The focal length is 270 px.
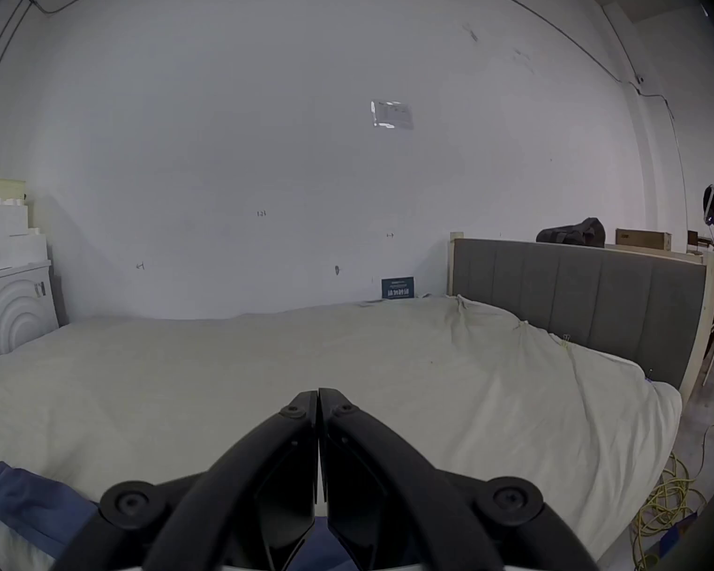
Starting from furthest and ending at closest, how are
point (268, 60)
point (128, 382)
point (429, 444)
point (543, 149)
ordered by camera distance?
point (543, 149), point (268, 60), point (128, 382), point (429, 444)

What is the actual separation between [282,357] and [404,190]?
97.6cm

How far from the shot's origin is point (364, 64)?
108.6 centimetres

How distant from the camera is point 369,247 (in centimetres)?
126.5

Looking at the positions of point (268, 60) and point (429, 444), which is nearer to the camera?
point (429, 444)

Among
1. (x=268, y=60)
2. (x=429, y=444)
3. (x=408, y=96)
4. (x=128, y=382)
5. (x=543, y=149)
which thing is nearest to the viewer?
(x=429, y=444)

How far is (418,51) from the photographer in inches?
44.66

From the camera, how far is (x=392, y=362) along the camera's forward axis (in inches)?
26.78

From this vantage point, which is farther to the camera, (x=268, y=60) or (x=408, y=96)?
(x=408, y=96)

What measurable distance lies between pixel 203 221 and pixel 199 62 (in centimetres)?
87.8

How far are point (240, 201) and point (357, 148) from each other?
0.605m

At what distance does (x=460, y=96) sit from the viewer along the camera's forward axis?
1.246 m

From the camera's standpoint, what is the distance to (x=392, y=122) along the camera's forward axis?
118.3 centimetres

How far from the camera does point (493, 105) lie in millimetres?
1308

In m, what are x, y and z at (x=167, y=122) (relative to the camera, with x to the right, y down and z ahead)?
(-0.895, -0.797, 0.898)

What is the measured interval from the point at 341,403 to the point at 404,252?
1266 millimetres

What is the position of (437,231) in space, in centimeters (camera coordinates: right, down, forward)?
(42.6, -27.8, 134.5)

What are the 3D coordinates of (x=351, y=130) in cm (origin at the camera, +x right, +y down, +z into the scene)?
(-0.8, -74.3, 114.4)

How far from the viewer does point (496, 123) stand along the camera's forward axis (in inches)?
52.53

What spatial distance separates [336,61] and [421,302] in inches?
50.45

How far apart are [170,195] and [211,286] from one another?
481mm

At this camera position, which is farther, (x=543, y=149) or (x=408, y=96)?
(x=543, y=149)

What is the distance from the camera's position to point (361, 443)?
69mm
